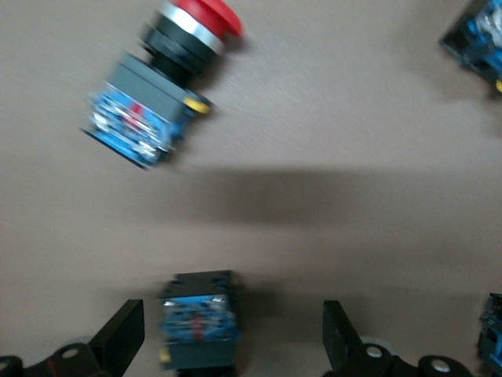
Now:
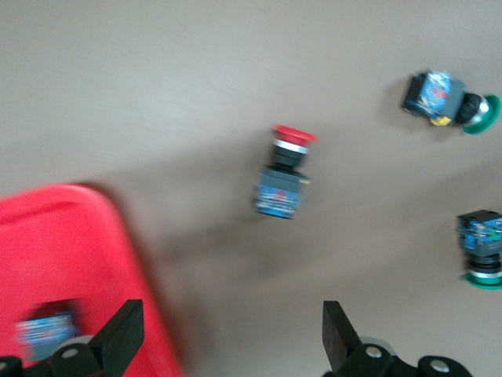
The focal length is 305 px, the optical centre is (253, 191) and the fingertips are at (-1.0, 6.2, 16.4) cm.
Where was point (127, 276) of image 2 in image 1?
out of view
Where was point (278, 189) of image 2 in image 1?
[135, 101]
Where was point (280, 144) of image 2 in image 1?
[170, 14]
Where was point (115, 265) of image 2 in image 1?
out of view
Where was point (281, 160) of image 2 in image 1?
[164, 49]
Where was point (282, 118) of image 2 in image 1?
out of view
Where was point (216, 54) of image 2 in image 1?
out of view
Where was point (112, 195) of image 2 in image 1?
out of view
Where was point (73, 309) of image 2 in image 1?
out of view
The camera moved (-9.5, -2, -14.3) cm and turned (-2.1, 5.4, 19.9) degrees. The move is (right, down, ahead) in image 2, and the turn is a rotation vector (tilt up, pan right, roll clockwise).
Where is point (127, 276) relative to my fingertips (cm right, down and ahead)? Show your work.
Match in image 1: out of view, so can't triangulate
Estimated depth ≈ 26.3 cm
Right of the camera = (x - centre x) × depth / focal length = (127 - 253) × 26.3 / 305 = -10.9 cm
Down from the camera = (y - centre y) × depth / focal length = (276 - 191) × 26.3 / 305 = 7.3 cm
From the fingertips = (right, down, depth) - fingertips = (-10.9, 7.3, 26.3) - (-1.0, 6.2, 16.4) = (-9.9, 1.1, 9.9) cm
Between the fingers? no
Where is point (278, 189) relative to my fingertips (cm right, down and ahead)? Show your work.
Match in image 1: (135, 101)
Lens distortion: small
Corrected for the turn = (135, 101) rotated by (2.1, -5.4, -19.9) degrees = (72, 138)
Parallax in x = 72 - 278 = -206 px
Pixels from centre = 72 - 253 = -181 px
Depth = (focal length × move right - pixels from centre × move ahead) / parallax = (305 × (-9.5) - (-181) × (-14.3)) / (-206) = (-2897.5 - 2588.3) / (-206) = -5485.8 / (-206) = 26.6 cm
Right of the camera = (x - centre x) × depth / focal length = (278 - 253) × 26.6 / 305 = 2.2 cm
Down from the camera = (y - centre y) × depth / focal length = (189 - 191) × 26.6 / 305 = -0.2 cm
From the fingertips = (right, down, depth) - fingertips = (2.2, -0.2, 26.6) - (-1.0, 6.2, 16.4) = (3.2, -6.4, 10.2) cm
Between the fingers? no
